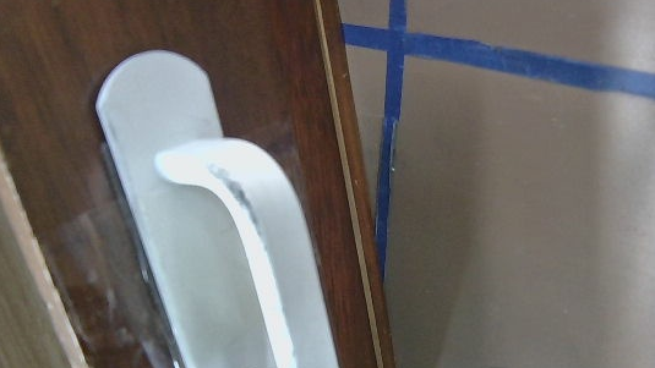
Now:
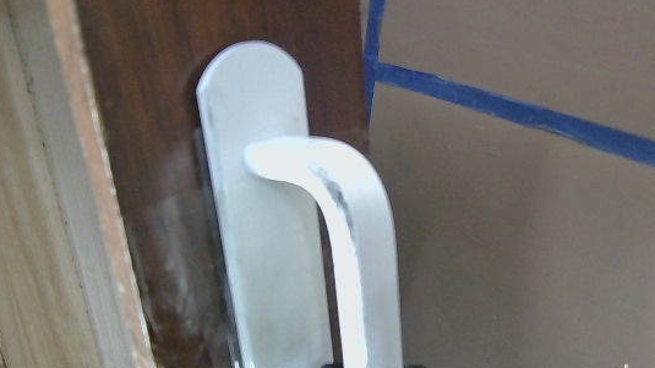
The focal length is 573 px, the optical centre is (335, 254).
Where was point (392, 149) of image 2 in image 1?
[430, 131]
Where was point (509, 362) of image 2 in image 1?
[586, 359]
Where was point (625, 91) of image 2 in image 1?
out of view
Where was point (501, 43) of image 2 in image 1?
out of view
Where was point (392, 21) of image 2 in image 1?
out of view
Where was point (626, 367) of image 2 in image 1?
out of view
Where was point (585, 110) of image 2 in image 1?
out of view
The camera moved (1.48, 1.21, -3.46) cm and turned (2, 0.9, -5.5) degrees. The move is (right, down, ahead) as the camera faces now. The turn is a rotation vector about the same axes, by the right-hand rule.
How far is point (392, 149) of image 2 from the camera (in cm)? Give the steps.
In image 1: (430, 131)
Lens distortion: small
Corrected for the turn = (430, 131) rotated by (-2, -0.9, 5.5) degrees = (430, 161)
Parallax in x = 430 - 392 = 38 px
Pixels from centre = 430 - 335 = 95 px
Depth = (focal length * move right - pixels from centre * move ahead) / parallax = (573 * 1.48 - 95 * (-3.46)) / 38 = (848.04 - (-328.7)) / 38 = 1176.74 / 38 = 31.0 cm
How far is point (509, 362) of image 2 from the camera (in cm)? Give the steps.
In image 1: (586, 359)
Lens distortion: small
Corrected for the turn = (586, 359) rotated by (-2, -0.9, 5.5) degrees = (565, 402)
Parallax in x = 565 - 509 = 56 px
Pixels from centre = 565 - 335 = 230 px
Depth = (focal length * move right - pixels from centre * move ahead) / parallax = (573 * 1.48 - 230 * (-3.46)) / 56 = (848.04 - (-795.8)) / 56 = 1643.84 / 56 = 29.4 cm
